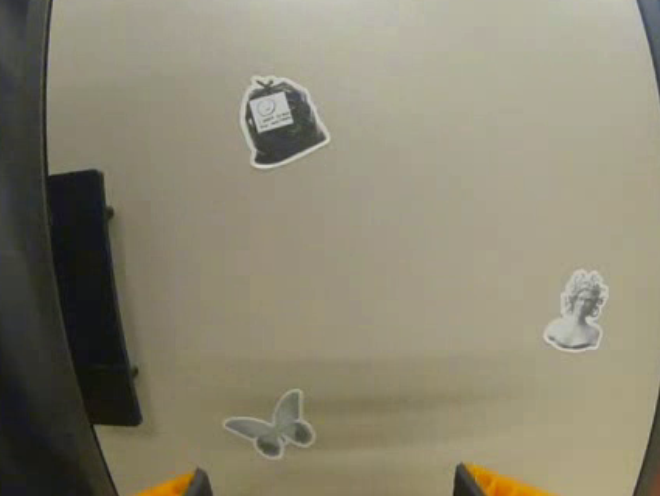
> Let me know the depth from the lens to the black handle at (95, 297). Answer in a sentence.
The distance between the lens and the black handle at (95, 297) is 245 mm.
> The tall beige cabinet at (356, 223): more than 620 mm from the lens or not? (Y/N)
N
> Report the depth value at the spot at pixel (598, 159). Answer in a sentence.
Looking through the camera, the spot at pixel (598, 159) is about 251 mm away.
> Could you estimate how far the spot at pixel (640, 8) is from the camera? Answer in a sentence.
The depth of the spot at pixel (640, 8) is 238 mm.
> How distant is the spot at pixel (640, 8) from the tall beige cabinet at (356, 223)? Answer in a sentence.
As the crow flies, the tall beige cabinet at (356, 223) to the spot at pixel (640, 8) is 237 mm.
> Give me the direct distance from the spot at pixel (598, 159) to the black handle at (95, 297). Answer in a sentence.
The vector from the spot at pixel (598, 159) to the black handle at (95, 297) has a length of 284 mm.
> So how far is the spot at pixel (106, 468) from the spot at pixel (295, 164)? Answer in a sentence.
Between the spot at pixel (106, 468) and the spot at pixel (295, 164), the distance is 235 mm.
